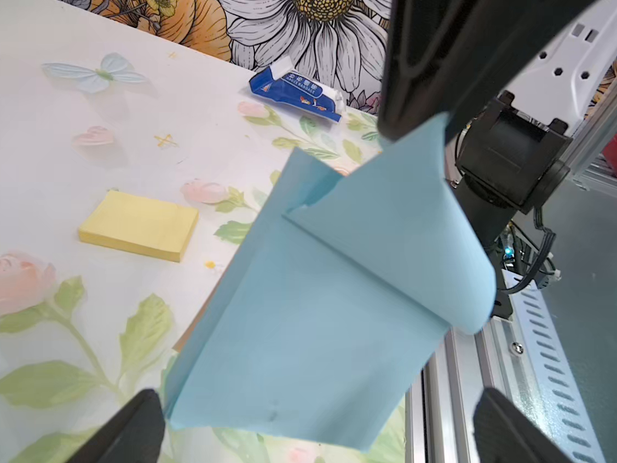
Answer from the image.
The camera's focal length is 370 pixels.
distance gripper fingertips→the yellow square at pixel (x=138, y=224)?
10.3in
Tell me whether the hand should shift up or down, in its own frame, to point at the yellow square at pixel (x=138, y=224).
down
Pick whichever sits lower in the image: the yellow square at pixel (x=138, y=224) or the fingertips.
the fingertips
